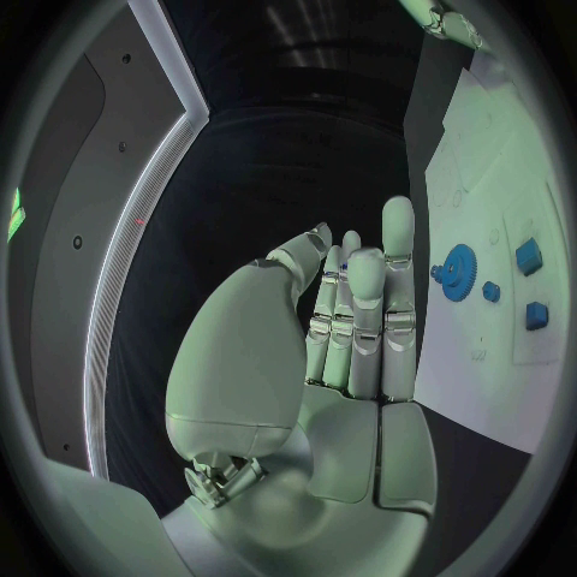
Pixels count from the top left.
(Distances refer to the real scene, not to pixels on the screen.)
Pixel (279, 224) lies at a distance from pixel (418, 346) of about 63.7cm.
Pixel (156, 255) is at a depth of 83.9cm.
The depth of pixel (418, 346) is 21.8cm.
The distance from the camera to pixel (171, 355) is 67.0cm.
Between pixel (189, 286) and pixel (280, 111), the one that comes first in depth is pixel (189, 286).
Taking depth into account, pixel (171, 355) and pixel (156, 255) are 53.6cm apart.
